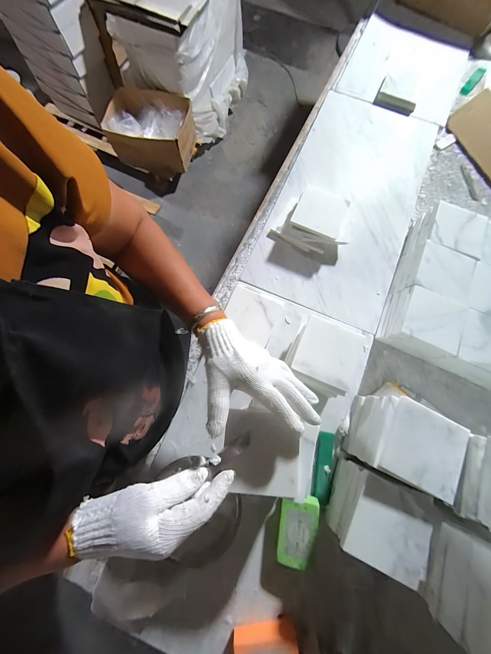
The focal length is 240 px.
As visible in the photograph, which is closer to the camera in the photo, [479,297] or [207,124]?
[479,297]

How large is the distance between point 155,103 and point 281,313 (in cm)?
160.0

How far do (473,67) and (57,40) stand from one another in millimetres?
1601

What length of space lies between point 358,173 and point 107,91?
67.26 inches

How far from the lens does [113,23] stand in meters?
1.177

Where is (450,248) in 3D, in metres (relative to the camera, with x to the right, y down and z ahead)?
(0.395, -0.152, 0.454)

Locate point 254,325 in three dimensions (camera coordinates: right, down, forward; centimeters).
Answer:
(1.7, -0.3, 46.1)

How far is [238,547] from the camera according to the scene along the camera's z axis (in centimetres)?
39.6

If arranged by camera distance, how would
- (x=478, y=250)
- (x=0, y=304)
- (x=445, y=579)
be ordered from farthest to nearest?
(x=478, y=250)
(x=445, y=579)
(x=0, y=304)

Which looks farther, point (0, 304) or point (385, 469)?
point (385, 469)

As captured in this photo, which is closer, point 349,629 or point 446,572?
point 446,572

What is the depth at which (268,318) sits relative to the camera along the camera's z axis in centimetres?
46.2

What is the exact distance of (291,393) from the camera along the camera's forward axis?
29.7 cm

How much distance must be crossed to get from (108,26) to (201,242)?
1.108 meters

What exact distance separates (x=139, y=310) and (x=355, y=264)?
0.471 meters

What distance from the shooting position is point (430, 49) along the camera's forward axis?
0.592m

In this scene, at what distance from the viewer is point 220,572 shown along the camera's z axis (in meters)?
0.382

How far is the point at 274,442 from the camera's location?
31.3 cm

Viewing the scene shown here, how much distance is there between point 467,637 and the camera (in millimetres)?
244

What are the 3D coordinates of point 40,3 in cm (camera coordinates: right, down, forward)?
(-80.9, -127.9, 93.1)

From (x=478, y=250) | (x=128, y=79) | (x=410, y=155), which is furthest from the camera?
(x=128, y=79)

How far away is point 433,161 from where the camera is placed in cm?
59.0

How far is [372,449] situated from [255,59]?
2.401 m
